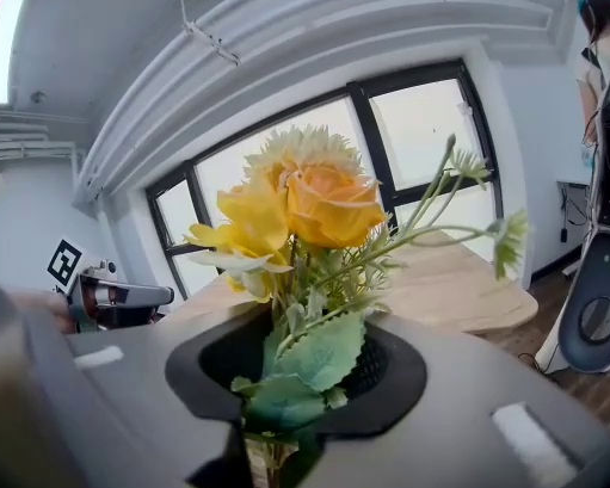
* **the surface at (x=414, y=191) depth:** 1.12 m
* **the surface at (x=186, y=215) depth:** 1.81 m
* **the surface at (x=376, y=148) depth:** 1.06 m
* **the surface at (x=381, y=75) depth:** 0.87 m
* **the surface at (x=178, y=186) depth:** 1.70 m
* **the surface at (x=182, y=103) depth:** 0.87 m
